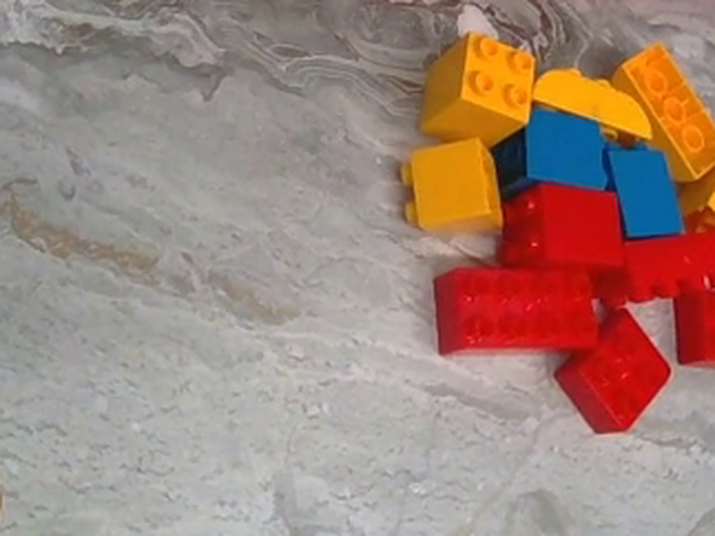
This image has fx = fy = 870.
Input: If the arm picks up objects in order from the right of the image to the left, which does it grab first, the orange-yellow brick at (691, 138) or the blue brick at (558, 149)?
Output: the orange-yellow brick
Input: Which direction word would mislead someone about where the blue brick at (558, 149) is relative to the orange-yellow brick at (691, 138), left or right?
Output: right
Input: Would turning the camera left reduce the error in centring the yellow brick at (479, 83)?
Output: no
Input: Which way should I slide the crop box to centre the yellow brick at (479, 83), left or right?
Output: right
